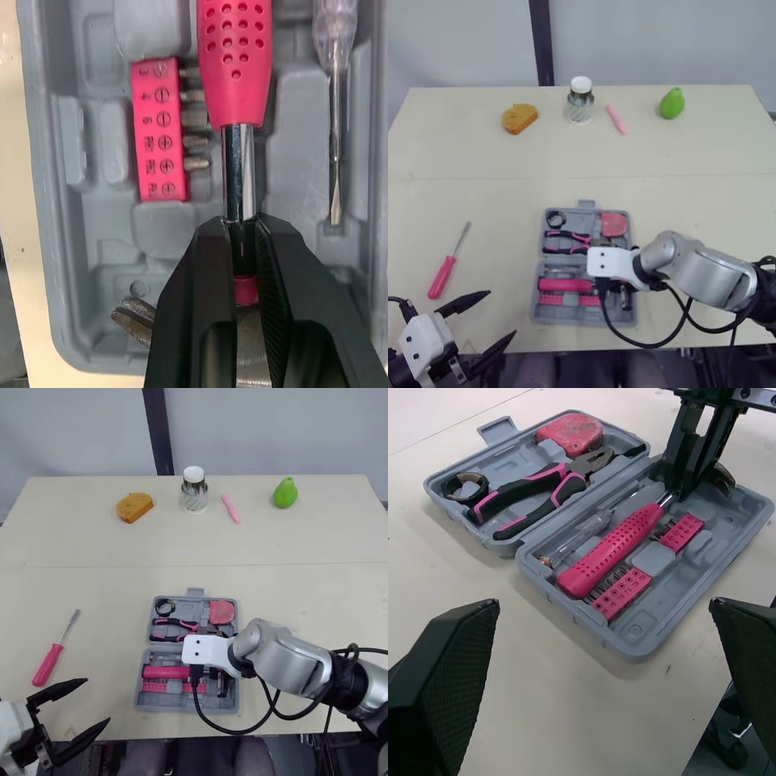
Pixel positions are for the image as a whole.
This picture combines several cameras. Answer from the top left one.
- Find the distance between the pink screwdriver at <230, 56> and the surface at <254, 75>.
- 8 millimeters
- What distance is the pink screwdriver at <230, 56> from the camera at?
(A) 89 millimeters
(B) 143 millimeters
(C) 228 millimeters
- A
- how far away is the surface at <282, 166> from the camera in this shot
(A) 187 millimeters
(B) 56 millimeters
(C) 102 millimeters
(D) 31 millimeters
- C
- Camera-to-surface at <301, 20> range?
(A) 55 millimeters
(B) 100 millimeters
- B
